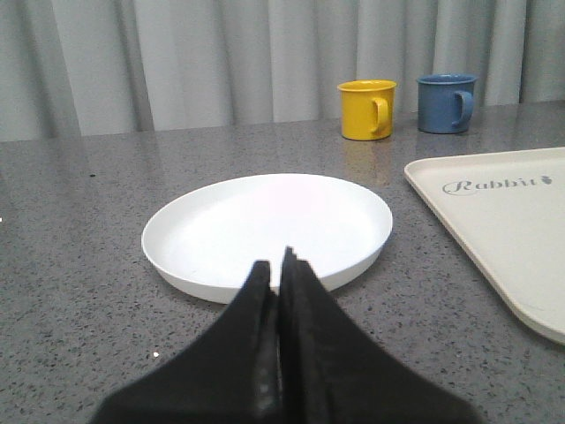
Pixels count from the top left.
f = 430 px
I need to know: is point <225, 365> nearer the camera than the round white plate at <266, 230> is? yep
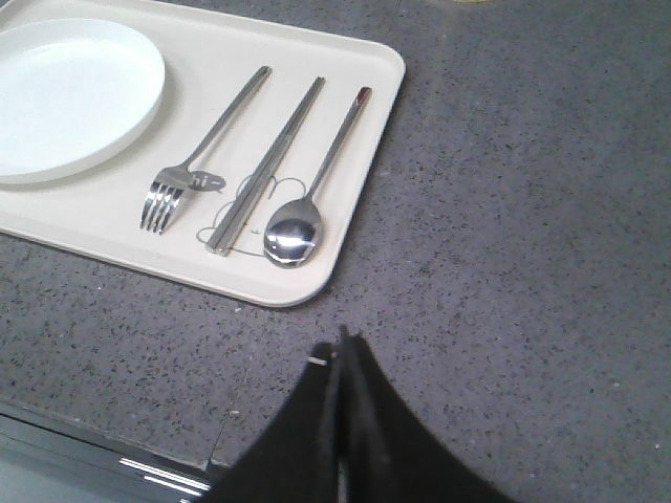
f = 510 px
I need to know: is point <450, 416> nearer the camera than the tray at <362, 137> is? yep
